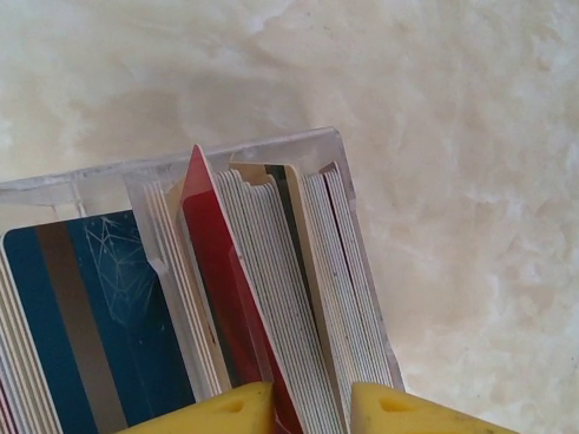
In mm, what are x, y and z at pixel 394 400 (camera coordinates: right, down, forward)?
(18, 32, 79)

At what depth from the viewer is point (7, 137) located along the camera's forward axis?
0.496 ft

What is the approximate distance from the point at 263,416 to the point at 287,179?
57mm

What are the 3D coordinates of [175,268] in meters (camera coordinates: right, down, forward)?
(-0.027, 0.012, 0.111)

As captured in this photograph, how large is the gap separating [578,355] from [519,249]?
0.077 meters

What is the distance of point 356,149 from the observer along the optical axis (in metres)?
0.204

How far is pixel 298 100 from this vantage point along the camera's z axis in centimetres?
19.4

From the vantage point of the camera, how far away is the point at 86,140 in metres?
0.160

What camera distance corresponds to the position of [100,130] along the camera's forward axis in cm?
16.2

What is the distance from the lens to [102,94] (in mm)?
163

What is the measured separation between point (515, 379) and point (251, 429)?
213 mm

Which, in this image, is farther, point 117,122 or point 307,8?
point 307,8

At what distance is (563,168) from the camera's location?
26.0 cm

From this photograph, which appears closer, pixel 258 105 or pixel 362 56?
pixel 258 105

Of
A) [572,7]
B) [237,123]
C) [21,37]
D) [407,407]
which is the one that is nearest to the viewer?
[407,407]

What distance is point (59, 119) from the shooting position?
157 mm
